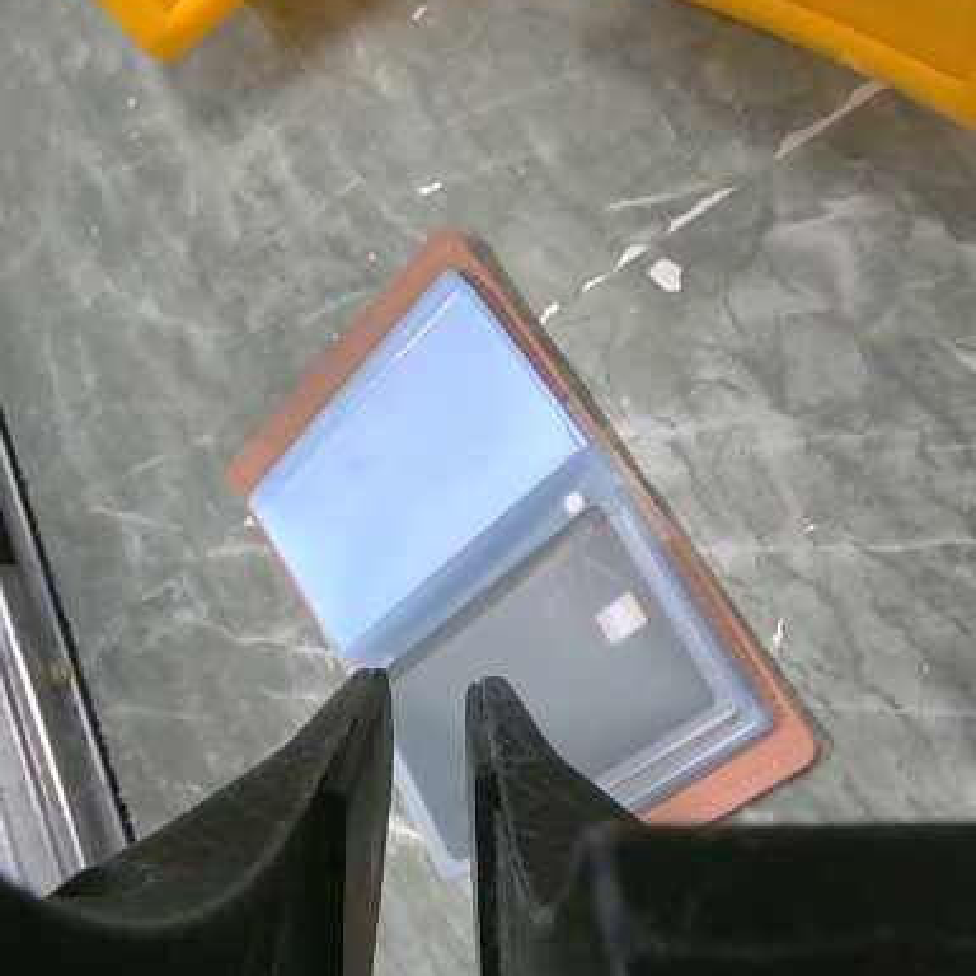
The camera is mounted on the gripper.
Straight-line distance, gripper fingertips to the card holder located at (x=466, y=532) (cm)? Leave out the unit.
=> 10.8
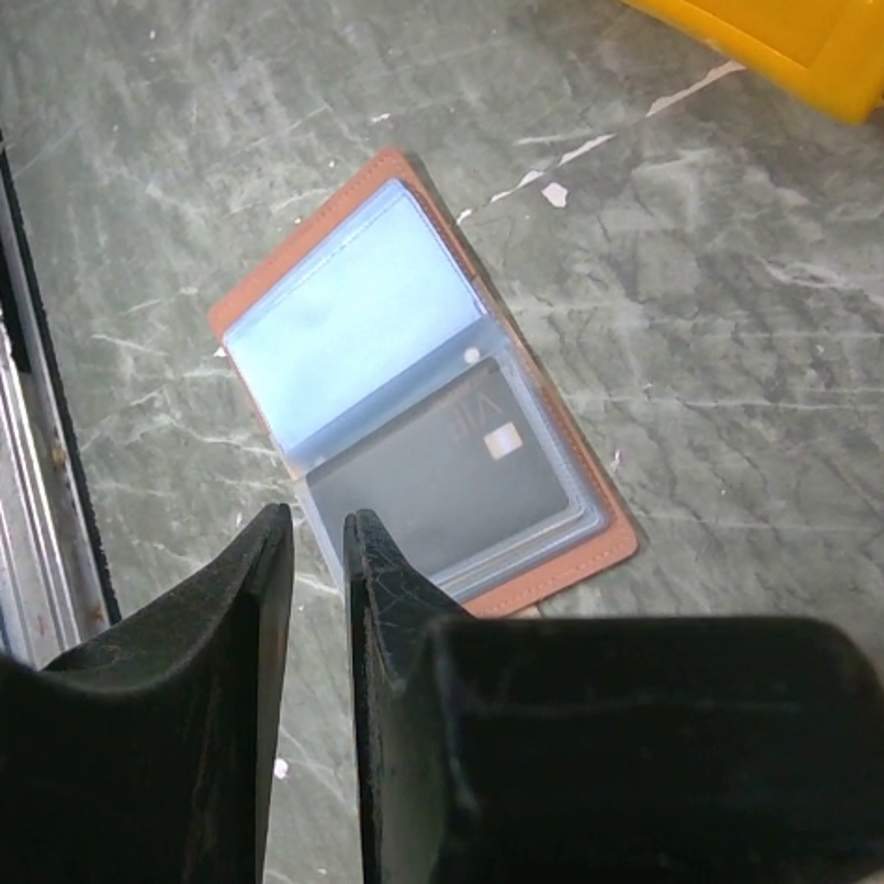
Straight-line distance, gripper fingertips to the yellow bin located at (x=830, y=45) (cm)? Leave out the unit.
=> 15.0
